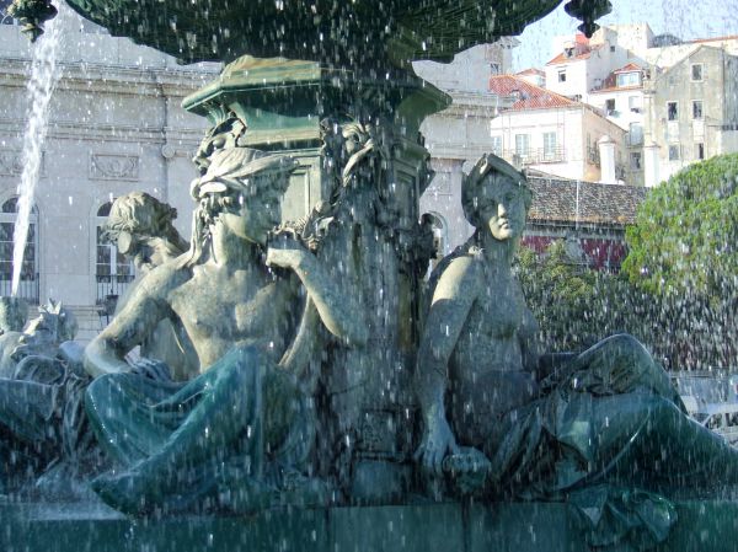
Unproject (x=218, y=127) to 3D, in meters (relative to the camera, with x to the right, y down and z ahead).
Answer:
(-0.59, -0.58, 6.56)

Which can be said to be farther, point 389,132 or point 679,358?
point 679,358

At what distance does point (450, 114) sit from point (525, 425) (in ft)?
96.4

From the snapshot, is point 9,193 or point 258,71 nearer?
point 258,71

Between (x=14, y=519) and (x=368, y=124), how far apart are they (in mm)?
2043

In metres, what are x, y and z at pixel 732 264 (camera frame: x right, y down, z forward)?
(9.04, -0.28, 41.75)

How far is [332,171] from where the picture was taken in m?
6.20

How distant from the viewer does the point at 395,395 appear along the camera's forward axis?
614 centimetres

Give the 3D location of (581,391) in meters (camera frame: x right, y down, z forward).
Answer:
(0.73, 0.40, 5.80)

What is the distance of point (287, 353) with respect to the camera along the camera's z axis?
580cm

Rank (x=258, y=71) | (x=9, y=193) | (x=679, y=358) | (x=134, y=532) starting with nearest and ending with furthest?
(x=134, y=532), (x=258, y=71), (x=9, y=193), (x=679, y=358)

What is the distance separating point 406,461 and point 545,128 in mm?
69523

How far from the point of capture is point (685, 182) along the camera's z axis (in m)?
45.6

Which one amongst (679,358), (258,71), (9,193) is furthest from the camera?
(679,358)

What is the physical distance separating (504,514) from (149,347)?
4.93ft

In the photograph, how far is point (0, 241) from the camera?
33031mm

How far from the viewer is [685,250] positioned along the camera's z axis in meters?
43.3

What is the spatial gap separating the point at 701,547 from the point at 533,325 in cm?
119

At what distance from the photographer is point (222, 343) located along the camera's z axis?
19.2ft

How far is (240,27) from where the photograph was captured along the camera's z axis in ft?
21.8

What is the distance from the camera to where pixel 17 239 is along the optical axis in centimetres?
3266

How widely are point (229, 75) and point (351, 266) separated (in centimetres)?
92

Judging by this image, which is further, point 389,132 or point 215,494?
point 389,132
